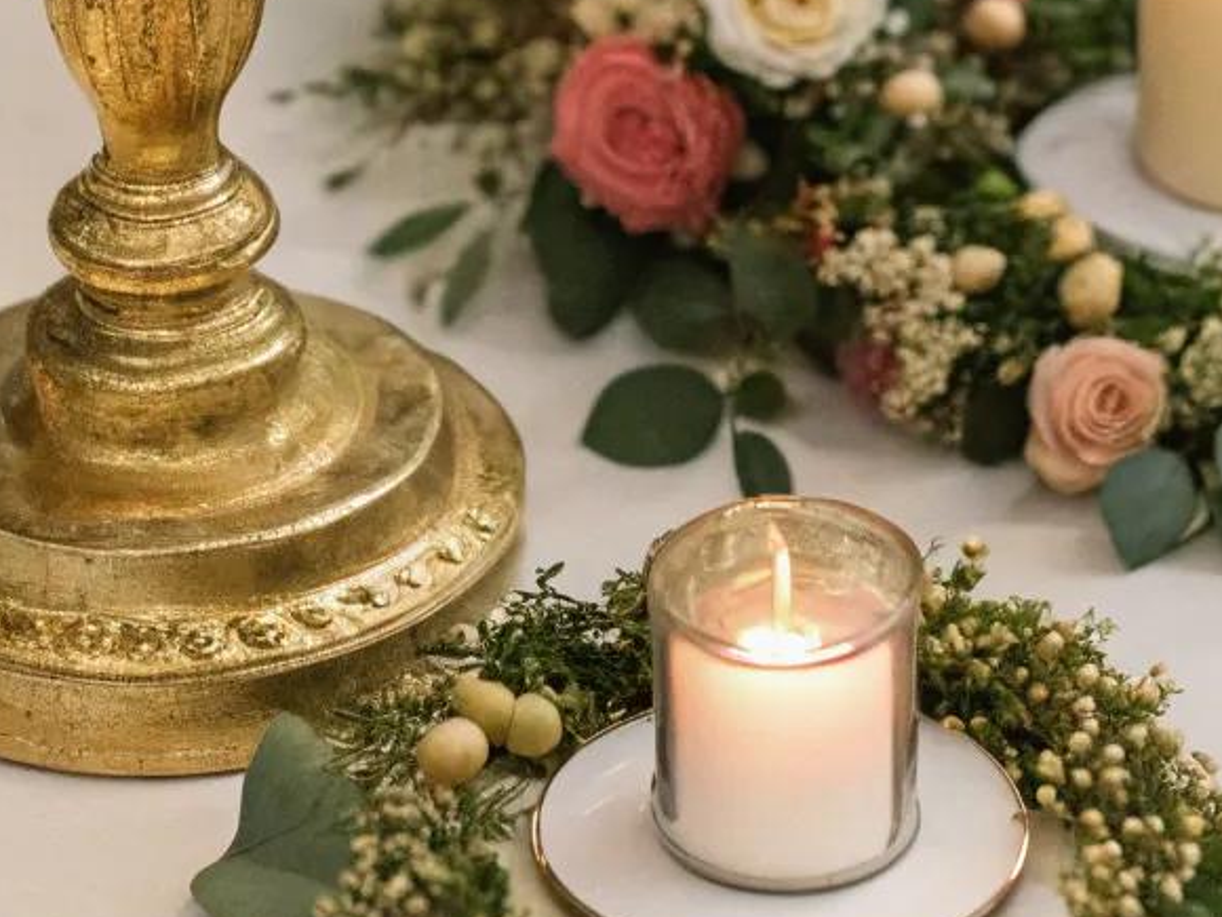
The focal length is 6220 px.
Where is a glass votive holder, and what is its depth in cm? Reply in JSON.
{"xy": [786, 692], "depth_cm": 135.0}
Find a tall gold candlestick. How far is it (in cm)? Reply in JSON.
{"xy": [169, 353], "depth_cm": 149.8}
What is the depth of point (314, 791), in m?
1.399
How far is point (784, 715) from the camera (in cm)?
134.7
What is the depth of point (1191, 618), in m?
1.533
